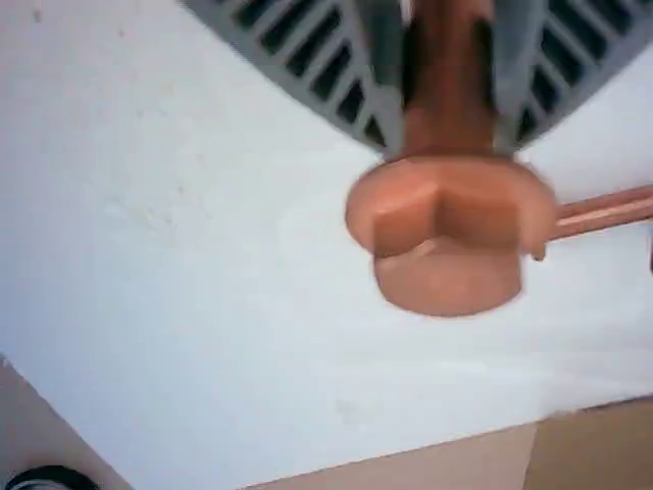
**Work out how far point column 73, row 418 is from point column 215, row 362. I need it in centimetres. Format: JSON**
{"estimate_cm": 11.6}

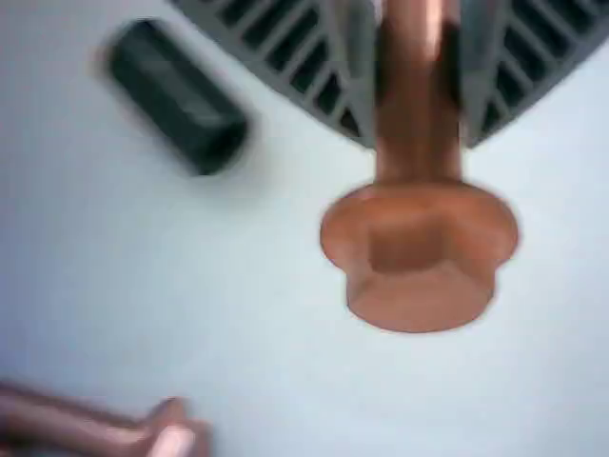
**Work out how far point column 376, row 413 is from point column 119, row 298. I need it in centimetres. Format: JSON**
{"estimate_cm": 15.4}

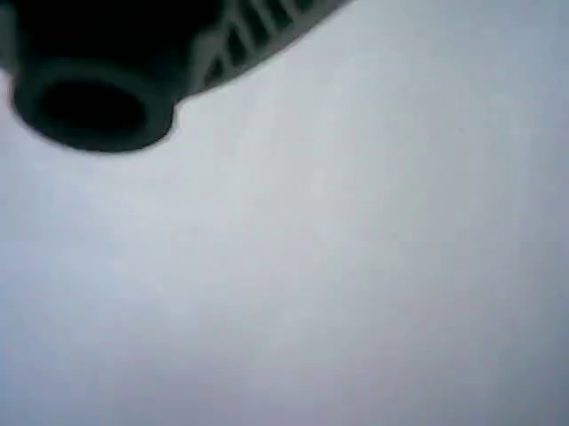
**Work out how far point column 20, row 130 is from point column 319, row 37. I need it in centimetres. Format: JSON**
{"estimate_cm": 16.0}

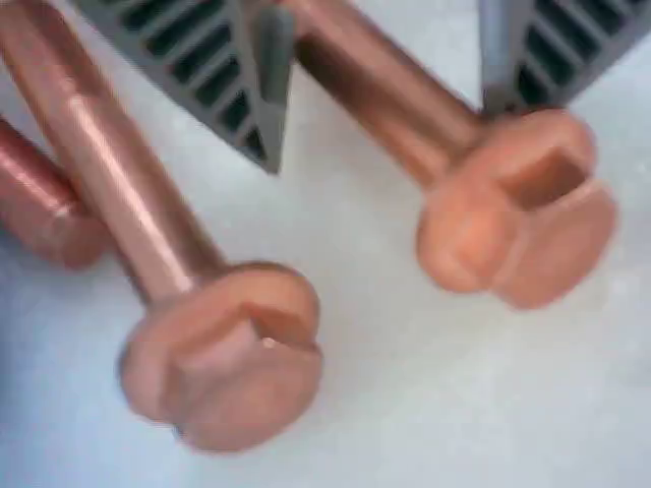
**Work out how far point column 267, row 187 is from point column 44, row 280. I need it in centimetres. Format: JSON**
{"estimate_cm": 6.4}

